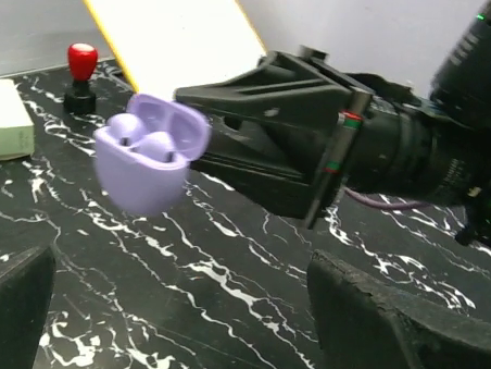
will need to grip the lilac earbud at 127,128, how wide is it
Use millimetres. Tell me briefly. Answer: Roughly 15 millimeters.
farther from camera: the lilac charging case at 146,147 or the small white box at 1,125? Tell me briefly. Answer: The small white box, it's more distant.
Between the lilac charging case at 146,147 and the lilac earbud at 127,128, how far is it, in millimetres? Tell me briefly. Answer: 15 millimeters
Do you think the yellow-framed whiteboard at 175,27 or the lilac earbud at 127,128 is closer to the camera? Tell me briefly. Answer: It looks like the lilac earbud is nearer.
